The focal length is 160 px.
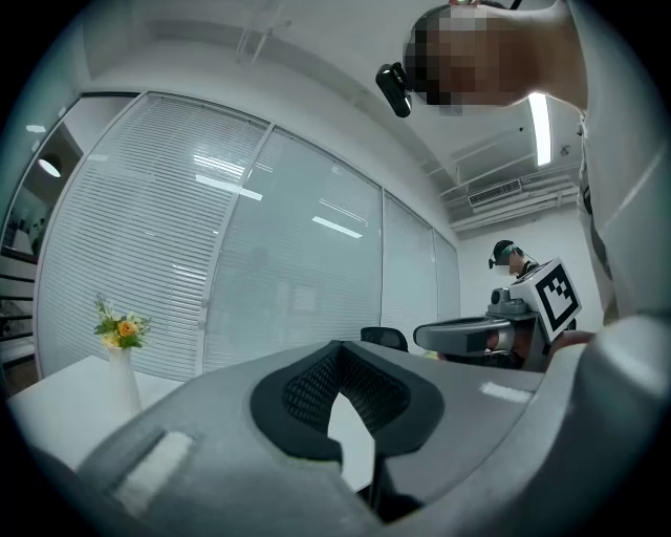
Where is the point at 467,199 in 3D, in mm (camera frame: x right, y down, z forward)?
(2387, -1214, 2290)

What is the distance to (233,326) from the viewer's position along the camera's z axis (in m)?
0.62

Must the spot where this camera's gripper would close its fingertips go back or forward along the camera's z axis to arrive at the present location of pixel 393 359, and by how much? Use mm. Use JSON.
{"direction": "back", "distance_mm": 33}

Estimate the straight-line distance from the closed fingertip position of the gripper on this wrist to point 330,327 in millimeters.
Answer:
839

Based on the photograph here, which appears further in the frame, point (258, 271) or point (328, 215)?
point (328, 215)

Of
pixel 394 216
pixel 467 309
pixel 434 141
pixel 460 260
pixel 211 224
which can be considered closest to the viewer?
pixel 211 224

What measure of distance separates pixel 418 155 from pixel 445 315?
2.42m

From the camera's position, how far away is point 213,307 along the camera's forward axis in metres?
0.58

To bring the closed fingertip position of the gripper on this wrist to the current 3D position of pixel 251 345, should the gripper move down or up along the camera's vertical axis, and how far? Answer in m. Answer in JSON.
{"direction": "down", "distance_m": 0.320}

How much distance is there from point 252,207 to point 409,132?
2.37 metres

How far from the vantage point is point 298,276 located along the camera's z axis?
0.83 metres

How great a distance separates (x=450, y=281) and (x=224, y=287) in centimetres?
264.0

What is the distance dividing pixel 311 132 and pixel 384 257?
3.865ft

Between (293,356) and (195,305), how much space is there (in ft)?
2.45

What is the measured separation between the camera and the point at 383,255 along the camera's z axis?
1.24 meters

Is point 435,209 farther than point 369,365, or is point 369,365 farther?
point 435,209

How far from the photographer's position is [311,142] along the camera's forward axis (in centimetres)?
101.7

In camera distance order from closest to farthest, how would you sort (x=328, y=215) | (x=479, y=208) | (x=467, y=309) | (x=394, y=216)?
(x=328, y=215) → (x=394, y=216) → (x=479, y=208) → (x=467, y=309)

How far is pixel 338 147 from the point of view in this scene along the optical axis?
46.31 inches

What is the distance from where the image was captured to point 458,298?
88.10 inches

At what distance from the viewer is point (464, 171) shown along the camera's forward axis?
75.04 inches

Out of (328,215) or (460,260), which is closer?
(328,215)

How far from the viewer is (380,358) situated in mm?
79

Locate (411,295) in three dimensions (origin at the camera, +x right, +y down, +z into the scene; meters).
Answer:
(0.700, 0.274, 1.386)

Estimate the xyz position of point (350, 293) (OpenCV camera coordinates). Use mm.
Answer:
(91, 175, 1006)

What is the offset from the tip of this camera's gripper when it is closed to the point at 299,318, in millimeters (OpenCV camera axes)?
(-204, 222, 688)

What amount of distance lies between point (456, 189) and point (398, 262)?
227.1cm
